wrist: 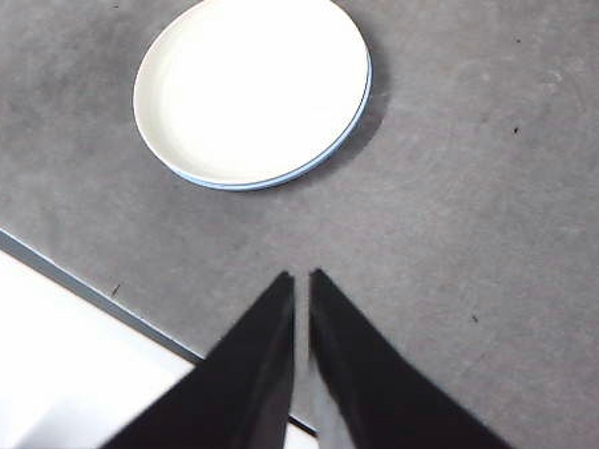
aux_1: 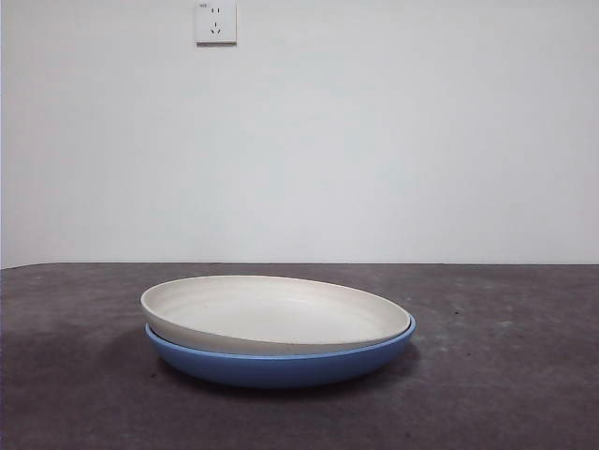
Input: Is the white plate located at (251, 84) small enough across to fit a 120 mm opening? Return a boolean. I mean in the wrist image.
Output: False
